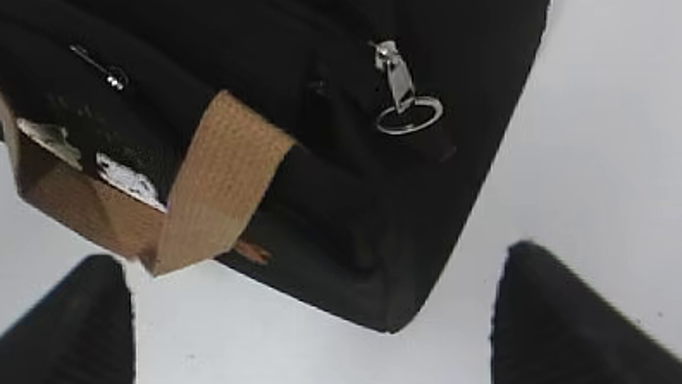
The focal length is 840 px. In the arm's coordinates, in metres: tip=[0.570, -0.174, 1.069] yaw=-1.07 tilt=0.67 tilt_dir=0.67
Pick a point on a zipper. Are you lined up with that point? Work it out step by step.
Zipper: pixel (400, 90)
Going straight down, the gripper lands at: (382, 331)
Offset right in the picture ≈ 0.014 m
Offset up in the picture ≈ 0.071 m
Picture right, in the arm's axes = (cos(yaw), sin(yaw)) = (cos(-1.07), sin(-1.07)) = (0.480, -0.877)
Picture up, in the arm's axes = (-sin(yaw), cos(yaw)) = (0.877, 0.480)
Move = offset right · picture right + offset up · picture up = 0.014 · (0.480, -0.877) + 0.071 · (0.877, 0.480) = (0.069, 0.022) m
New position = tip + move = (0.570, -0.174) + (0.069, 0.022) = (0.639, -0.152) m
Length of the move = √(0.069² + 0.022²) = 0.072 m
Lined up (within 0.02 m)? 0.072 ≥ 0.02, so no
